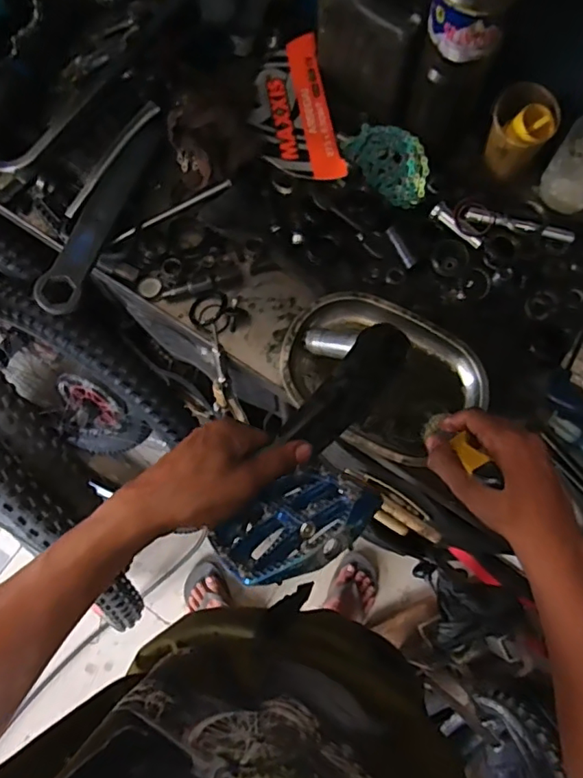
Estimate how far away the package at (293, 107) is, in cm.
65.4
